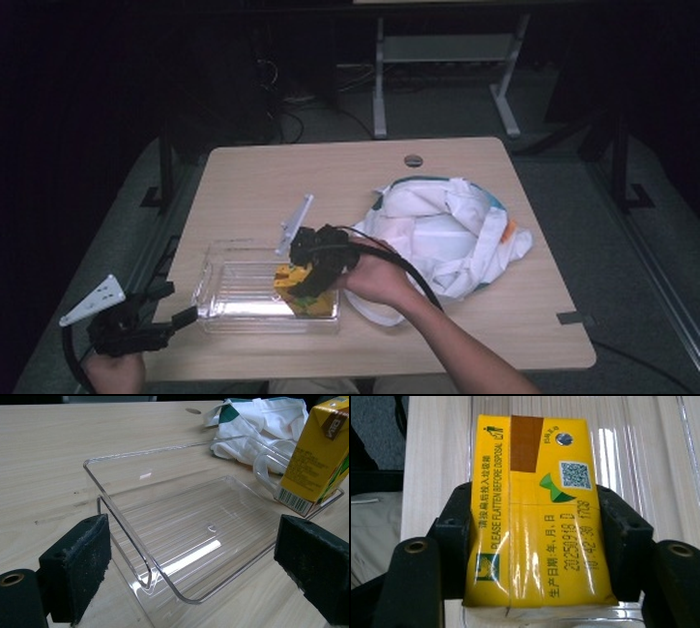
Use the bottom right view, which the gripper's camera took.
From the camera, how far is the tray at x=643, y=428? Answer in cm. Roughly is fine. 27 cm
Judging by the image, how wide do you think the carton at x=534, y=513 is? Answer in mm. 35 mm
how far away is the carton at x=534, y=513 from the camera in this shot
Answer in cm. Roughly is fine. 7 cm
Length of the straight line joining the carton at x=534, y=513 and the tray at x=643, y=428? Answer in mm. 252 mm
